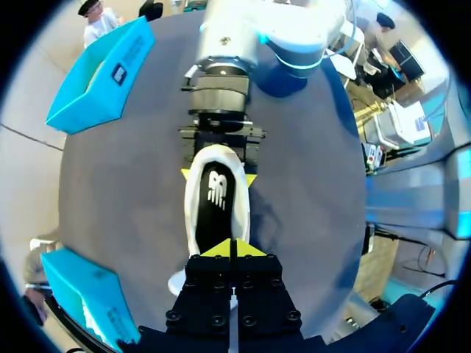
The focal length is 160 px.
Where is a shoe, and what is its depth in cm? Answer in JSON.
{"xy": [216, 207], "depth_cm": 24.9}
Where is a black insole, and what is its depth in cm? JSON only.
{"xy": [218, 180], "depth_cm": 25.1}
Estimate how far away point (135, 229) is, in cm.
27.7
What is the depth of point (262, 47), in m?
0.341
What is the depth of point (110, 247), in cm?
26.8
